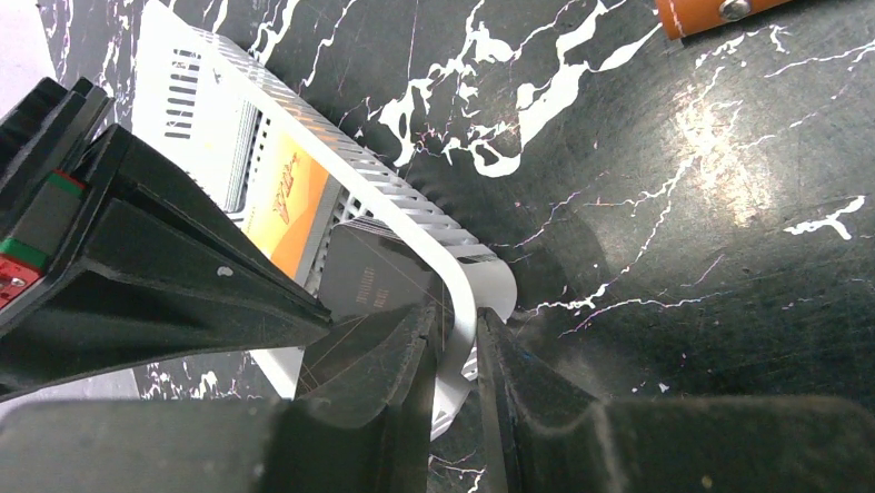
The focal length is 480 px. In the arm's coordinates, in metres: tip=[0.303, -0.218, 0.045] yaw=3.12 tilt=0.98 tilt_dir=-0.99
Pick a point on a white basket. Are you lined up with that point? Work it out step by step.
White basket: pixel (378, 195)
Going straight down, the gripper lands at: (510, 299)
Offset right in the picture ≈ -0.022 m
Offset up in the picture ≈ 0.038 m
Picture right, in the arm's axes = (cos(yaw), sin(yaw)) = (cos(3.12), sin(3.12)) = (-1.000, 0.022)
Picture up, in the arm's axes = (-sin(yaw), cos(yaw)) = (-0.022, -1.000)
Move = offset right · picture right + offset up · picture up = -0.022 · (-1.000, 0.022) + 0.038 · (-0.022, -1.000) = (0.021, -0.038) m
Goal = tip + move = (0.303, -0.218) + (0.021, -0.038) = (0.324, -0.256) m
Length of the move = √(0.021² + (-0.038)²) = 0.043 m
Lined up (within 0.02 m)? 0.043 ≥ 0.02, so no
